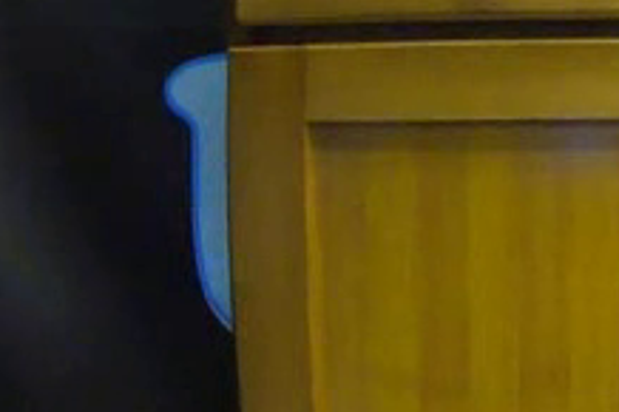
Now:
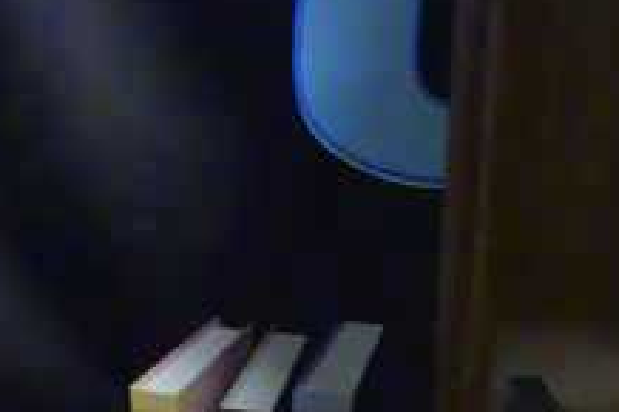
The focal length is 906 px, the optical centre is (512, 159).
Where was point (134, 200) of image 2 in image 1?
[61, 379]
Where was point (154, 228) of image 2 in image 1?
[83, 405]
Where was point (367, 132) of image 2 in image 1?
hidden
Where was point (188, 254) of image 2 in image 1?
out of view
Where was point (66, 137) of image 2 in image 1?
out of view
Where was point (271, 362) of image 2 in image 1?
out of view
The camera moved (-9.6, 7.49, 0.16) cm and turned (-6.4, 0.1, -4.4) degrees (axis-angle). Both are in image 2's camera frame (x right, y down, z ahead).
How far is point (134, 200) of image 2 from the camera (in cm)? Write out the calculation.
Match in image 1: (61, 379)
Lens distortion: too large to triangulate
Depth by eye ≈ 78.3 cm
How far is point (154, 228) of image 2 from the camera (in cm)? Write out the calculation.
Match in image 1: (83, 405)
Lens distortion: too large to triangulate
Depth by eye ≈ 79.0 cm
